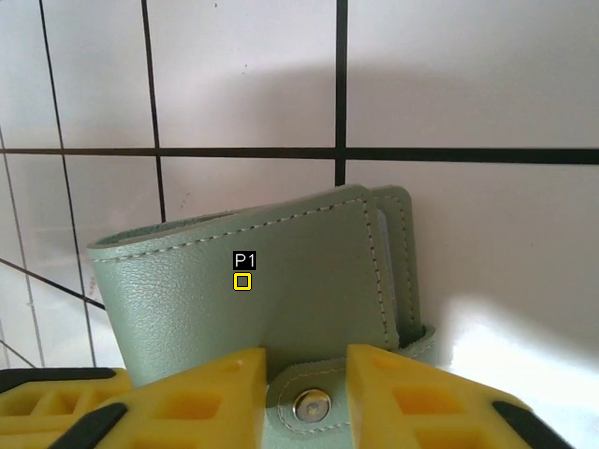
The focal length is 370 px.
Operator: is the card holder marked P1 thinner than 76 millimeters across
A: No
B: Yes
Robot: B
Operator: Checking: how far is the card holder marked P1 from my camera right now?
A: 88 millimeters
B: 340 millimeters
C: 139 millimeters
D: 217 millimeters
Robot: A
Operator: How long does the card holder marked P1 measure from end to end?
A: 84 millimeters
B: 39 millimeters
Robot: A
